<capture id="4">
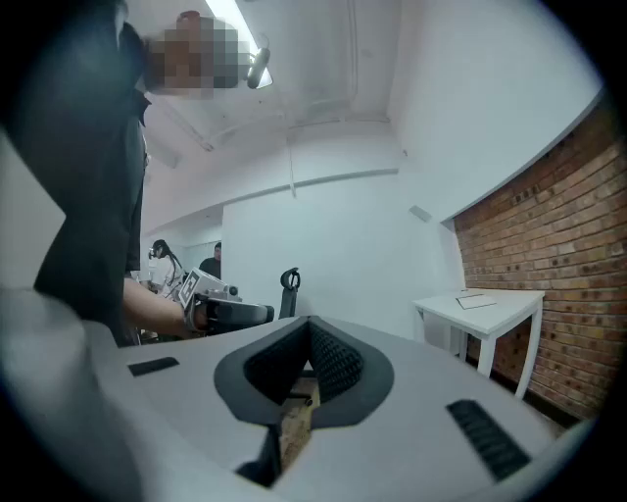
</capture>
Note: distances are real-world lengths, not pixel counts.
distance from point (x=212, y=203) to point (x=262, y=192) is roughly 88 cm
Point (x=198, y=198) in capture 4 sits 207 cm from the camera.
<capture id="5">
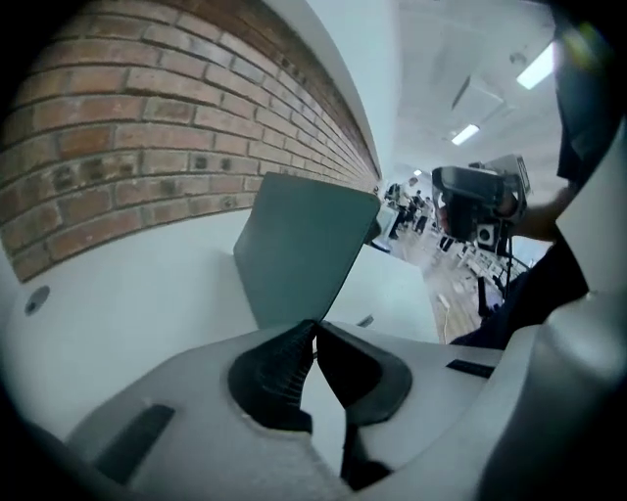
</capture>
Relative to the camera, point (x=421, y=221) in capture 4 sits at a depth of 139 cm.
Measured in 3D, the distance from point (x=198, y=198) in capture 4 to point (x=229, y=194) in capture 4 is 73 cm.
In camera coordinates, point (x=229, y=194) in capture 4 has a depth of 193 cm.
